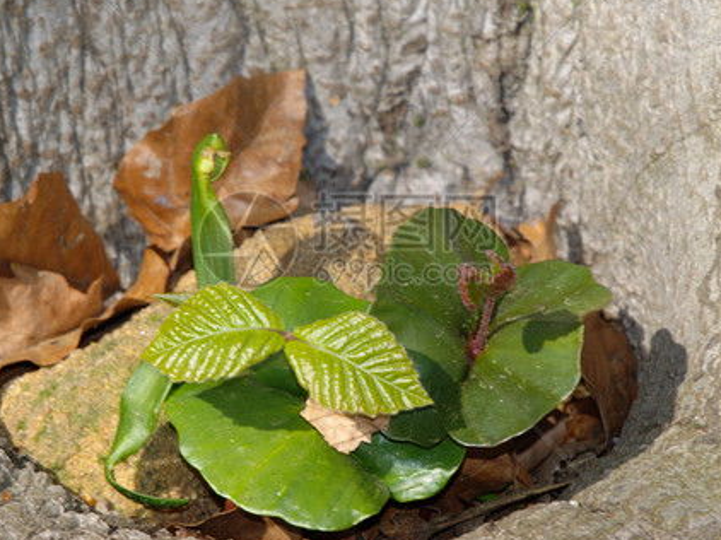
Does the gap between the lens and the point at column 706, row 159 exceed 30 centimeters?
No.
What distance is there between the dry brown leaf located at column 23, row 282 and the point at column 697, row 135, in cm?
Straight line: 10.3 centimeters.
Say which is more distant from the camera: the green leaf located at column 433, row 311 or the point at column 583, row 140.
The point at column 583, row 140 lies farther out.
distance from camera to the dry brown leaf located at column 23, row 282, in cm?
Depth: 19.3 centimeters.
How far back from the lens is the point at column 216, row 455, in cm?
Looks like 16.5 centimeters.
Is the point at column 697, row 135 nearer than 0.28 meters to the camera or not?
Yes.
